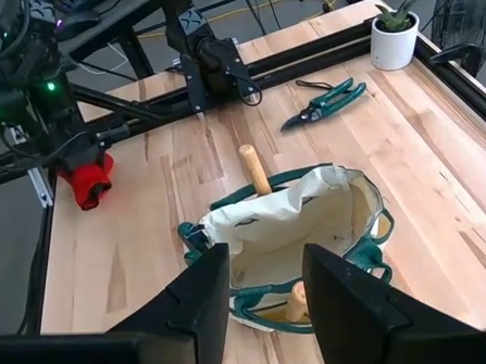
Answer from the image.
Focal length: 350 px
What is the lateral distance, with direction, from the gripper tips to the bag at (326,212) in inches?
Answer:
3.5 in right
Depth to the bag, please. Give it in inches.
Answer:
15.7 in
